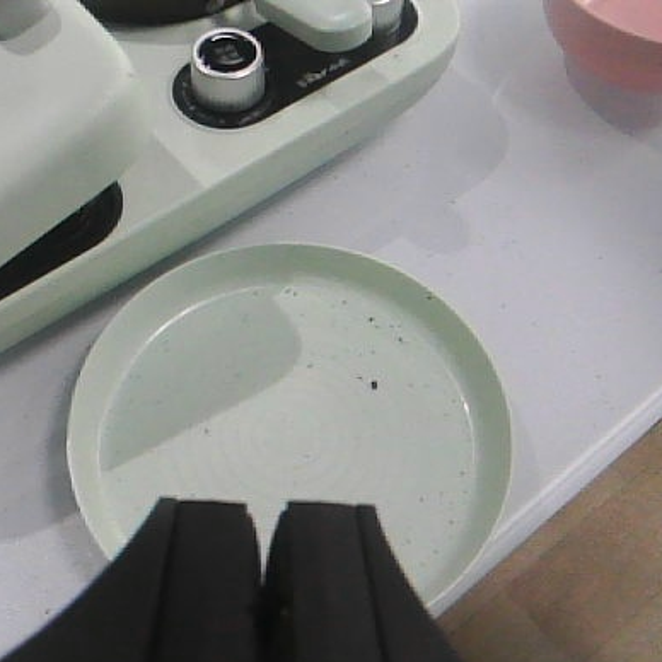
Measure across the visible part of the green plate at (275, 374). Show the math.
Real span: about 18.4 cm
Edge pixels: (78, 380), (509, 443)
Span in pixels = sqrt((509 - 78)^2 + (443 - 380)^2) = 436 px
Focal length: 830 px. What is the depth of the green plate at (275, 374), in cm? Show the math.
Depth = focal length * real span / span in pixels = 830 * 18.4 / 436 = 35.0 cm
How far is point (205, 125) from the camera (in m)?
0.378
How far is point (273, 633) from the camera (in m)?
0.091
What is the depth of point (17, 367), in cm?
38.5
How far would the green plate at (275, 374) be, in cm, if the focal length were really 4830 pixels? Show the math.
Depth = focal length * real span / span in pixels = 4830 * 18.4 / 436 = 203.8 cm
